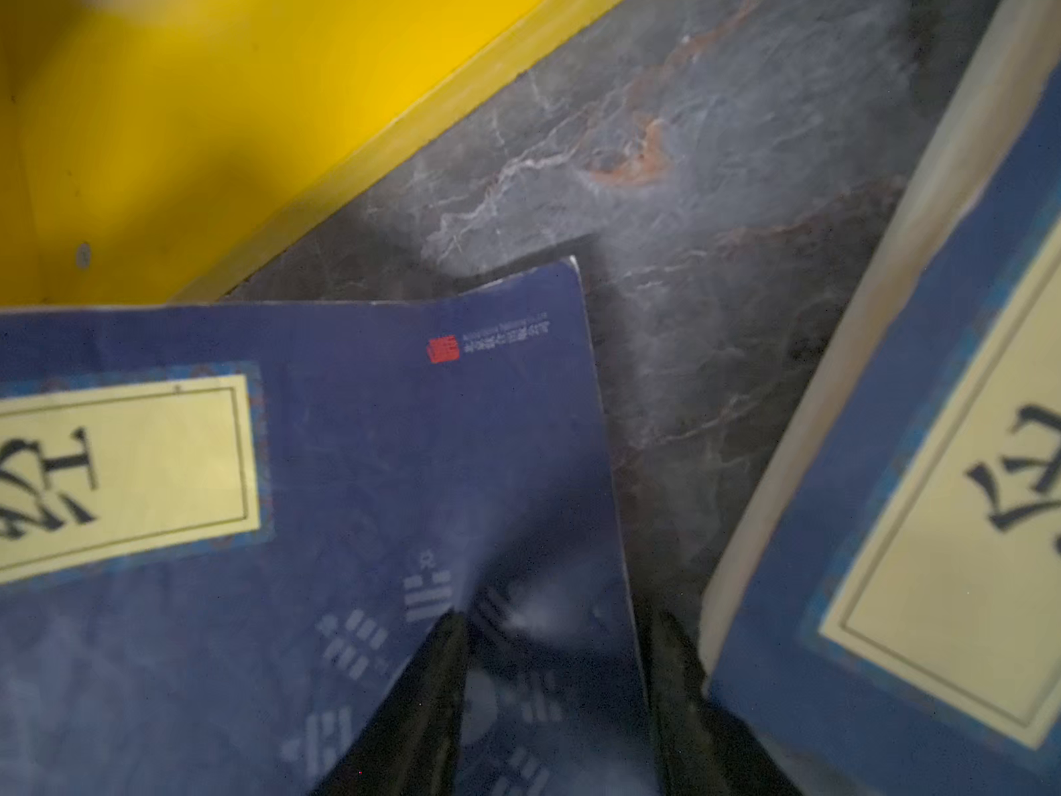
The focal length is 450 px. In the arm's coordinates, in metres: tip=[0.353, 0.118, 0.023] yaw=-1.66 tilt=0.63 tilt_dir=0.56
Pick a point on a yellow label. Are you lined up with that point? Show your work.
Yellow label: pixel (54, 482)
Where the gripper would land if it went straight down: (549, 638)
Offset right in the picture ~ -0.062 m
Offset up in the picture ~ 0.035 m
Picture right, in the arm's axes = (cos(yaw), sin(yaw)) = (cos(-1.66), sin(-1.66)) = (-0.089, -0.996)
Picture up, in the arm's axes = (-sin(yaw), cos(yaw)) = (0.996, -0.089)
Move = offset right * picture right + offset up * picture up = -0.062 * (-0.089, -0.996) + 0.035 * (0.996, -0.089) = (0.040, 0.059) m
New position = tip + move = (0.353, 0.118) + (0.040, 0.059) = (0.393, 0.177) m
Distance to move = sqrt(0.040**2 + 0.059**2) = 0.071 m
Lined up (within 0.02 m)? 0.071 >= 0.02, so no
